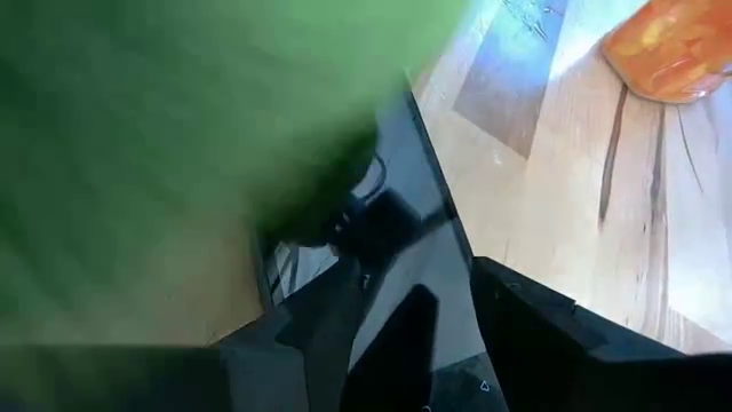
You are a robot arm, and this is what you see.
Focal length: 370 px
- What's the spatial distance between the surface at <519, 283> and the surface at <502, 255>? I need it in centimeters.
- Close to 5.5cm.
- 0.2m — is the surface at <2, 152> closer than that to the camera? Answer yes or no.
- Yes
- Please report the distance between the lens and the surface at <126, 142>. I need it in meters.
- 0.098m.
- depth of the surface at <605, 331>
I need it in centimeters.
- I'd say 6.2cm.
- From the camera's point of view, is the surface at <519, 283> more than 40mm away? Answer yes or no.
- Yes
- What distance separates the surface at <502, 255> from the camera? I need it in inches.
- Close to 5.3in.
